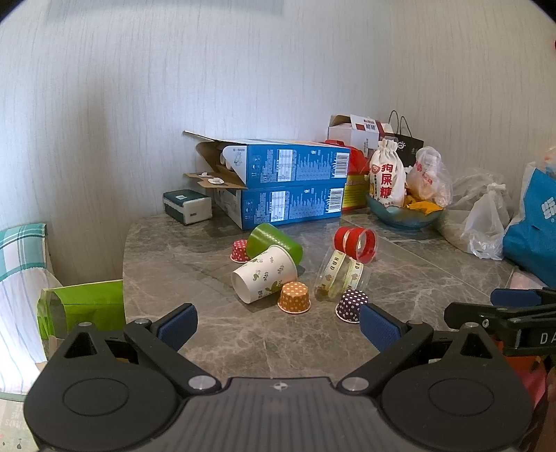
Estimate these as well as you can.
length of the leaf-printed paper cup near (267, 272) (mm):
97
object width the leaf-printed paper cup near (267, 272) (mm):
57
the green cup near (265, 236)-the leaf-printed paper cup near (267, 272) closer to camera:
leaf-printed paper cup
